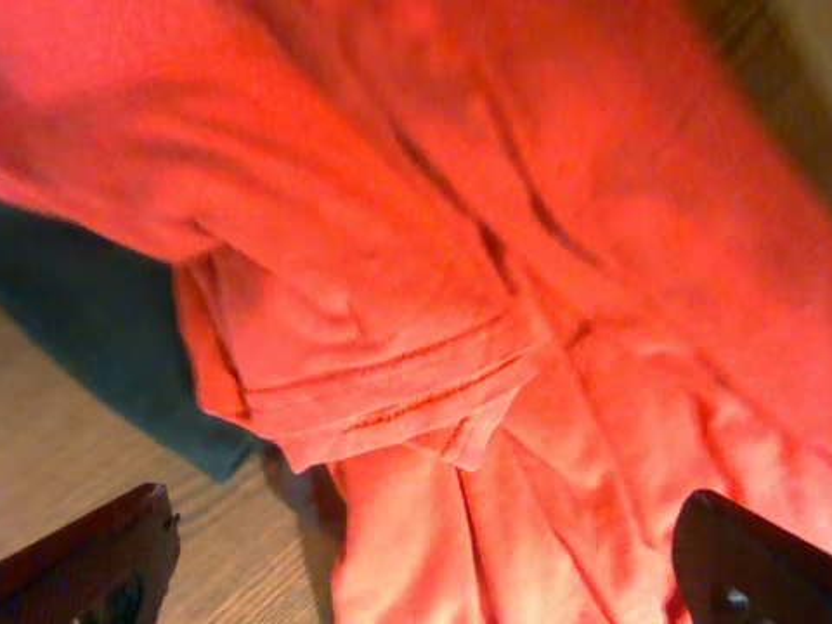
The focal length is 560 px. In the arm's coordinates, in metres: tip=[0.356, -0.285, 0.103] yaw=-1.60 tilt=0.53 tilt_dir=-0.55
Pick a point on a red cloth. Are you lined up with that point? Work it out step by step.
Red cloth: pixel (536, 312)
Spot straight below the gripper: (347, 424)
Offset right in the image ~ 0.072 m
Offset up in the image ~ 0.037 m
Image right, in the arm's axes = (cos(yaw), sin(yaw)) = (cos(-1.60), sin(-1.60)) = (-0.029, -1.000)
Image up, in the arm's axes = (-sin(yaw), cos(yaw)) = (1.000, -0.029)
Move = offset right * image right + offset up * image up = 0.072 * (-0.029, -1.000) + 0.037 * (1.000, -0.029) = (0.035, -0.073) m
Goal = tip + move = (0.356, -0.285) + (0.035, -0.073) = (0.391, -0.358) m
Distance to move = sqrt(0.035**2 + (-0.073)**2) = 0.081 m
Lined up (within 0.02 m)? 0.081 >= 0.02, so no
